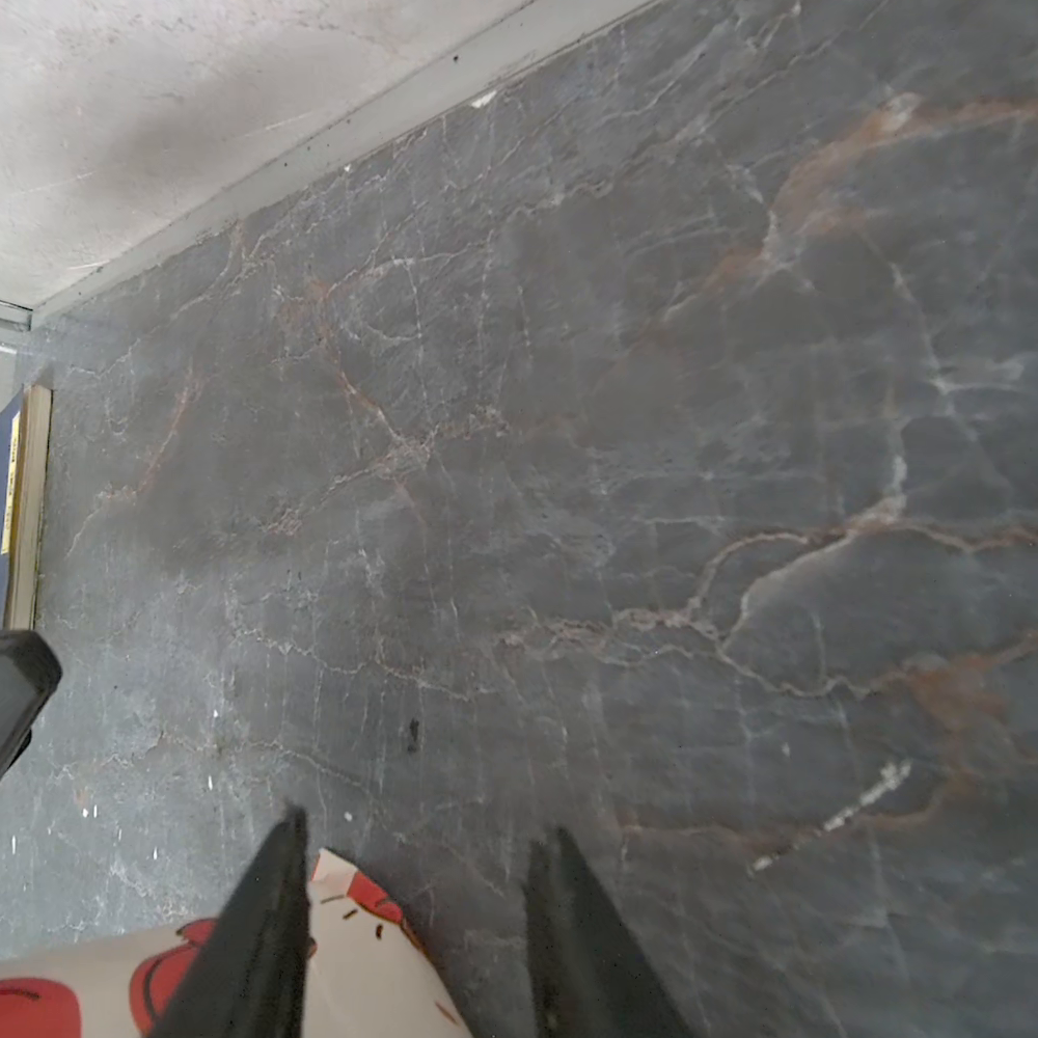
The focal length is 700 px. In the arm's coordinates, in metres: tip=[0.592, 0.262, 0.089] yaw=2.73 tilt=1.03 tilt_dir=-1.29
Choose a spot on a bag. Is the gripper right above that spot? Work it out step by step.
Bag: pixel (391, 965)
Where the gripper would land: (662, 782)
Gap right in the picture ≈ -0.064 m
Gap up in the picture ≈ -0.042 m
Picture right, in the arm's axes = (cos(yaw), sin(yaw)) = (cos(2.73), sin(2.73)) = (-0.916, 0.400)
Picture up, in the arm's axes = (-sin(yaw), cos(yaw)) = (-0.400, -0.916)
Move = gap right × picture right + gap up × picture up = -0.064 × (-0.916, 0.400) + (-0.042) × (-0.400, -0.916) = (0.075, 0.013) m
New position = tip + move = (0.592, 0.262) + (0.075, 0.013) = (0.667, 0.275) m
Distance to move = √(0.075² + 0.013²) = 0.076 m
Lined up (within 0.02 m)? 0.076 ≥ 0.02, so no
